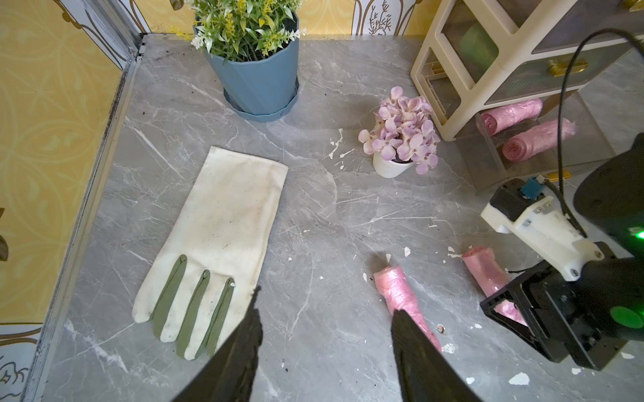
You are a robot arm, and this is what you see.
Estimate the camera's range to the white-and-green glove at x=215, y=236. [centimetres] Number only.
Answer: 31.0
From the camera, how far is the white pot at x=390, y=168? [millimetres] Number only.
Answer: 328
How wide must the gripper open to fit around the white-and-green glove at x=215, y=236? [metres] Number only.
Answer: 0.135
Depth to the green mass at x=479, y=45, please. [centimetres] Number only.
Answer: 30.2
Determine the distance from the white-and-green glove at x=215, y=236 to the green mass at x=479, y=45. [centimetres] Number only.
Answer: 43.3
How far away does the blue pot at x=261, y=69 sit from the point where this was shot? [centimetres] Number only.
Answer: 28.2
